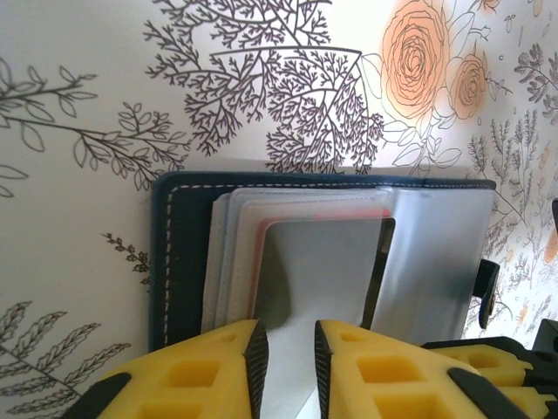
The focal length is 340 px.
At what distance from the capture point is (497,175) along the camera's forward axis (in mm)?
184

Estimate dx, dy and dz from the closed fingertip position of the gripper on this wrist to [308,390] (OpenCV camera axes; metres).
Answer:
(0.007, 0.029, 0.025)

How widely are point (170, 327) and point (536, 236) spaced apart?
0.913 ft

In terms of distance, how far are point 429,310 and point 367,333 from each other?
0.093 metres

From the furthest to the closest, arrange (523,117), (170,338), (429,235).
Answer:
(523,117), (429,235), (170,338)

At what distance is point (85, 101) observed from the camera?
65 millimetres

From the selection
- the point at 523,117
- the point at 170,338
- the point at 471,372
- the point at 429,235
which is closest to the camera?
the point at 471,372

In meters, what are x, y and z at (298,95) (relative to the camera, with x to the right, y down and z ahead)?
(0.005, -0.032, 0.094)

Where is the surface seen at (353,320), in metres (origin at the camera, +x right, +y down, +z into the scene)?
(0.026, 0.040, 0.122)

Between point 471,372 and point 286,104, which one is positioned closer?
point 471,372

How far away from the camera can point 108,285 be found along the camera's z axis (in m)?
0.077

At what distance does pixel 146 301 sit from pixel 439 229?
0.117 metres

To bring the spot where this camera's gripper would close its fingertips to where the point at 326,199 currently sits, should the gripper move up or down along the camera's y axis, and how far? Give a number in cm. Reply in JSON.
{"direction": "up", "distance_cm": 3.7}

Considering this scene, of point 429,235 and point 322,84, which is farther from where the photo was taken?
point 429,235

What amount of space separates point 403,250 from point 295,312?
2.06 inches

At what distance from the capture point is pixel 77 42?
0.204ft

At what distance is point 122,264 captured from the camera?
0.253 feet

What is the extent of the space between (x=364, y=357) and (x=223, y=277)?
0.038 m

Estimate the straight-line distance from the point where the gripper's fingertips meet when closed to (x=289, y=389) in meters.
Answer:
0.032

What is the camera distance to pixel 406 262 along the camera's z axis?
0.133 metres

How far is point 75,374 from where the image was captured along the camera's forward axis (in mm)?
77

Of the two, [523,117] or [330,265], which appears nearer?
[330,265]

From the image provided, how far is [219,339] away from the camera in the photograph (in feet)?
0.254

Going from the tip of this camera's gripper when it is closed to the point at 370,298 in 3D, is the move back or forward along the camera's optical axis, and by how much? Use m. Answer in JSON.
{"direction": "forward", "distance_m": 0.032}

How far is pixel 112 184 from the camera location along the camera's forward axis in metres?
0.072

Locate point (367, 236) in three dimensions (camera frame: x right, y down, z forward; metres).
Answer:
(0.029, 0.009, 0.114)

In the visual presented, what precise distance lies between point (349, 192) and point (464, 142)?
8.4cm
